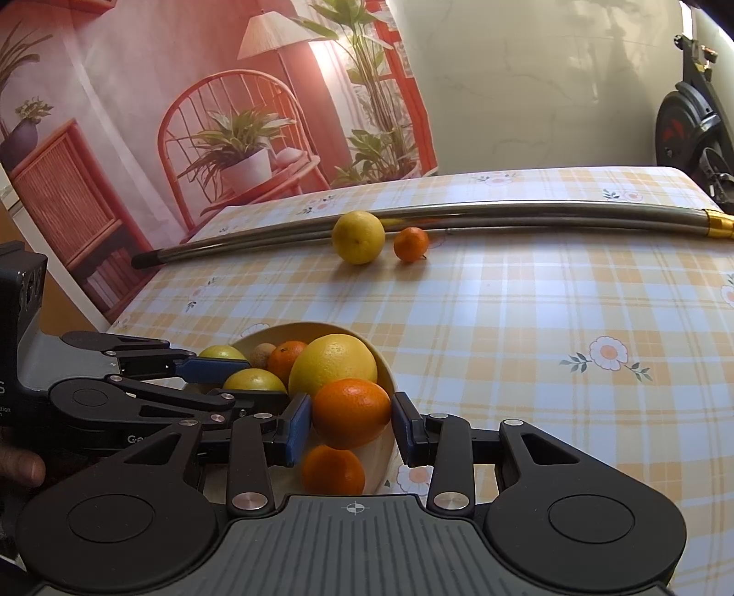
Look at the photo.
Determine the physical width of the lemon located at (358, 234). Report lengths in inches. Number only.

2.1

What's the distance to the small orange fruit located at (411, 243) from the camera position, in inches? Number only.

12.5

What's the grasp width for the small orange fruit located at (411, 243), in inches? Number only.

1.3

